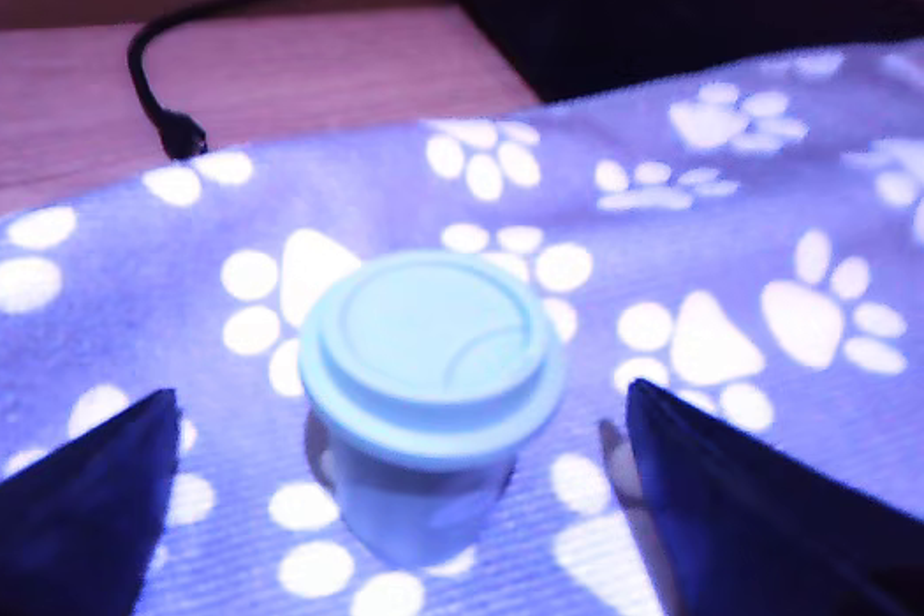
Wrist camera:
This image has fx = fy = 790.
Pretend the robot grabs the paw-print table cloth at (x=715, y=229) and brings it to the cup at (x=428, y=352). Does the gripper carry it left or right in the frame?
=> Left.
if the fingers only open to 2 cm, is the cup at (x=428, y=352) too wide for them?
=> Yes.
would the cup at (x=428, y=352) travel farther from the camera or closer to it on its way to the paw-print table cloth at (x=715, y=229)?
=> Farther.
